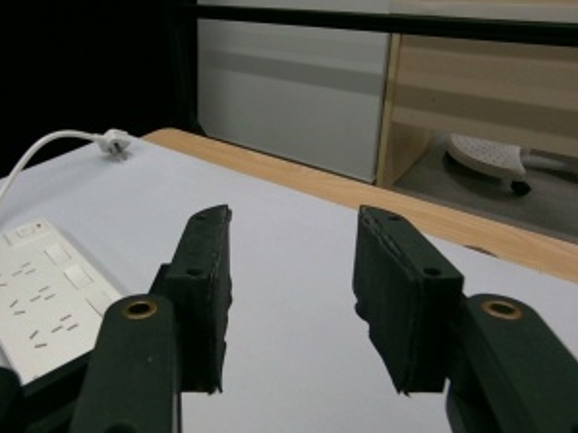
point (577,225) depth value (inches): 60.6
depth to point (18,323) (inches): 11.5
estimated depth of point (323,265) (inches): 15.4
